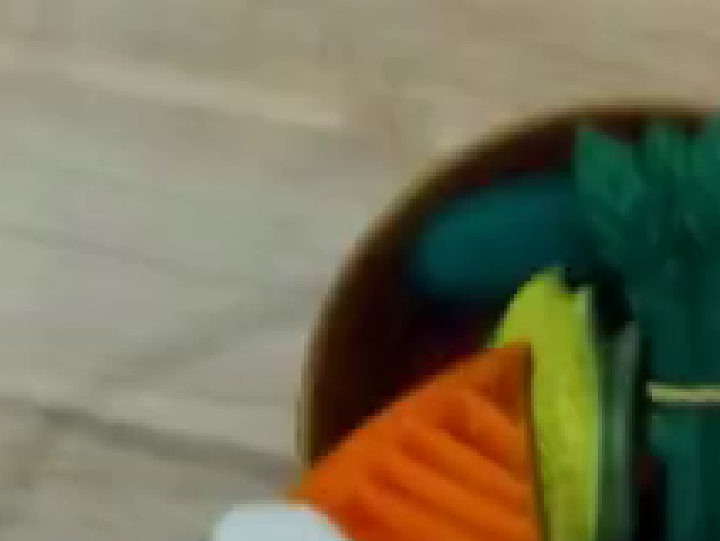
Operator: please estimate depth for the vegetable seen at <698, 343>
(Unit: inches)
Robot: approx. 9.8 inches
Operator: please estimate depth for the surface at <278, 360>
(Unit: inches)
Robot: approx. 14.3 inches
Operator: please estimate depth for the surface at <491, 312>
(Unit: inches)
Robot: approx. 10.9 inches
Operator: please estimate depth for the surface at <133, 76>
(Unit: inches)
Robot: approx. 15.6 inches
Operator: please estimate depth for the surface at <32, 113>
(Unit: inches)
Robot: approx. 15.7 inches
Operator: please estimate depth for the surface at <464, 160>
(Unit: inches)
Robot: approx. 10.8 inches
